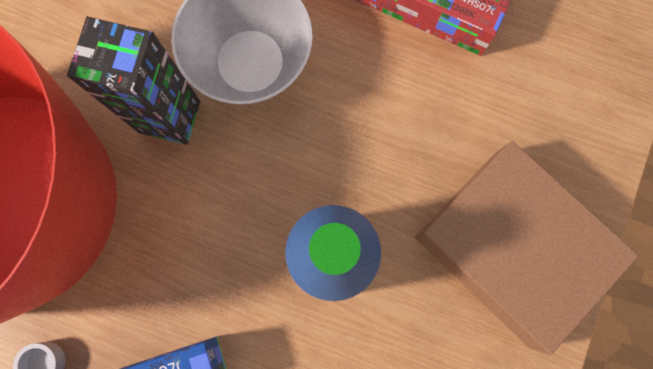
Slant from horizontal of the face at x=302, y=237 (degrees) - 58°
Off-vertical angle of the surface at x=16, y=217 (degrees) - 90°
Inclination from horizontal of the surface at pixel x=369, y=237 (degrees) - 58°
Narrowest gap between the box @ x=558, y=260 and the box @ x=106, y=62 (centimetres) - 21.0 centimeters
